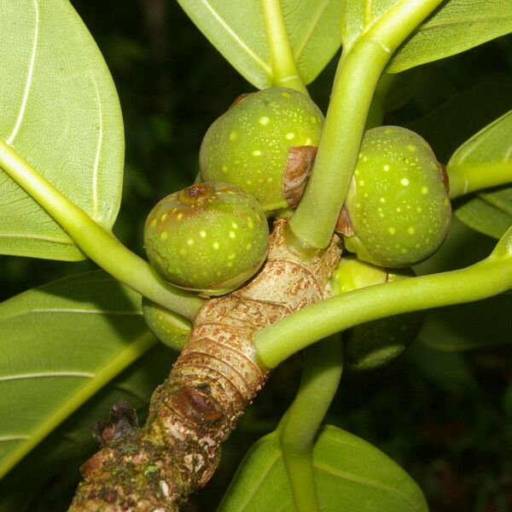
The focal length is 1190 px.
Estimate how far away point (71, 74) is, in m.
0.189
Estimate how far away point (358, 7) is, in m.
0.177
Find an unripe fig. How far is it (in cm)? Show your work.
Position in the image: (396, 200)
Edges: (394, 266), (398, 126)
Span in the image = √((398 - 394)² + (266 - 126)²) = 140 px
Actual span ≈ 2.1 cm
Distance = focal length × actual span / span in the image = 1190 × 2.1 / 140 = 17.9 cm
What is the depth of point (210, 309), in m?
0.177
